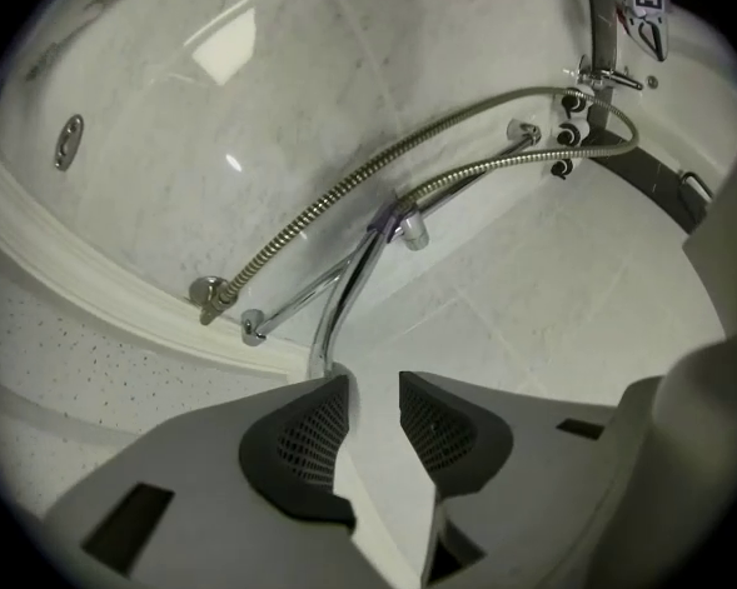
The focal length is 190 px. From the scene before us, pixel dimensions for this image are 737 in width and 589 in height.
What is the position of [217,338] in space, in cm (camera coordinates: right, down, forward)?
(-26.0, 7.9, 27.6)

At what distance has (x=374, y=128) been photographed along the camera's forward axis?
181 millimetres

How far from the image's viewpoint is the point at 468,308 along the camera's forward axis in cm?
37.8

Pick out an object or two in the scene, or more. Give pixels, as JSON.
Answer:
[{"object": "handle", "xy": [337, 308]}]

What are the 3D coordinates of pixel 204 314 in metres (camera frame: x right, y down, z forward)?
(-0.265, 0.037, 0.253)

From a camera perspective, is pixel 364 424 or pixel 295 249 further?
pixel 364 424

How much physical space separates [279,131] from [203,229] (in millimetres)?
145

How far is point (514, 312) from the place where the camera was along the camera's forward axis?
1.072ft

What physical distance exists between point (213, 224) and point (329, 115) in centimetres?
18.5

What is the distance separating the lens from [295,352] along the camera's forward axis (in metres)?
0.43

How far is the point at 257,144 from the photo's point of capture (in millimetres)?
146

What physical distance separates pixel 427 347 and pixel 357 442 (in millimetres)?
270

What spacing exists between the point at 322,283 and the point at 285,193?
134 mm

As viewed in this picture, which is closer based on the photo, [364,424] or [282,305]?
[282,305]

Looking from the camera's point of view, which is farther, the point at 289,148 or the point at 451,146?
the point at 451,146

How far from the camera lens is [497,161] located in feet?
0.61

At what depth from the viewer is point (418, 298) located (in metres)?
0.44

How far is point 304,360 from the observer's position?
45.4 cm
